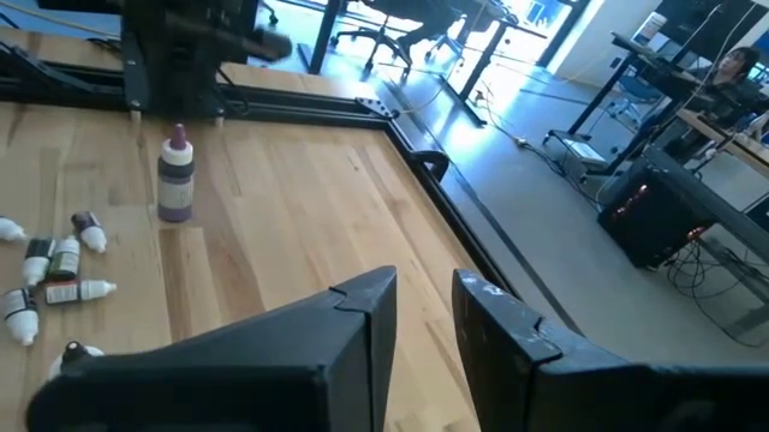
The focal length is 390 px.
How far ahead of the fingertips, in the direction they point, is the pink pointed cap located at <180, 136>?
Estimated 280 mm.
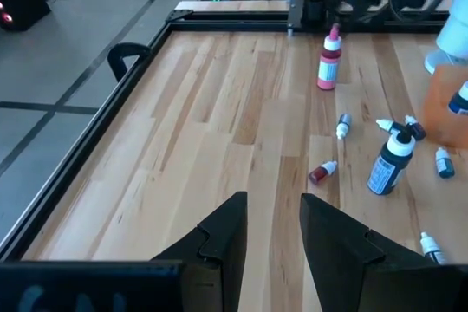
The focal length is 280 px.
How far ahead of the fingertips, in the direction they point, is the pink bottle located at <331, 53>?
Estimated 410 mm.
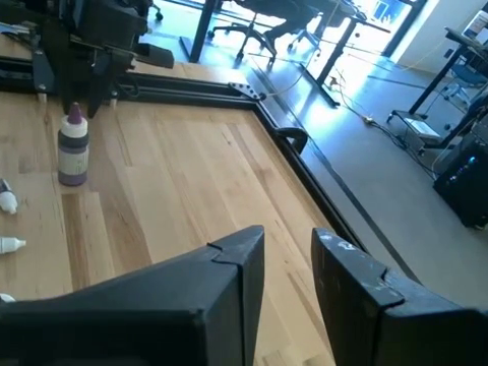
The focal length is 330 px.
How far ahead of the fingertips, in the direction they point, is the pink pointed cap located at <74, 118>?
Estimated 265 mm.
